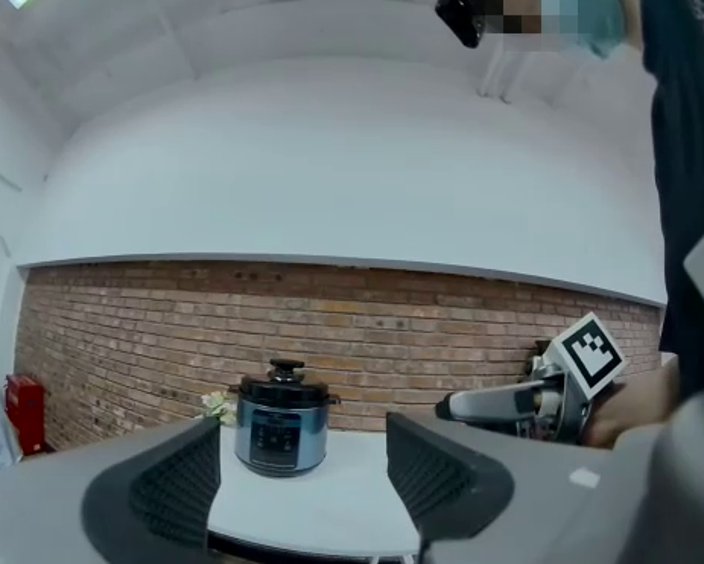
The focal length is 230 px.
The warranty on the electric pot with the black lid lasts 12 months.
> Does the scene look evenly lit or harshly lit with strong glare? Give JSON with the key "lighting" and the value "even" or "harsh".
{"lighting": "even"}
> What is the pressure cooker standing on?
A white table
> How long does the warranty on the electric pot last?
The warranty on the electric pot lasts 12 months.
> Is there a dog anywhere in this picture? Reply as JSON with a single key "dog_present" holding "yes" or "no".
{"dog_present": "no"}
> Tell me the distance between the camera and the cooker located at (x=282, y=426). Tell me briefly.
Depth: 0.423 m.
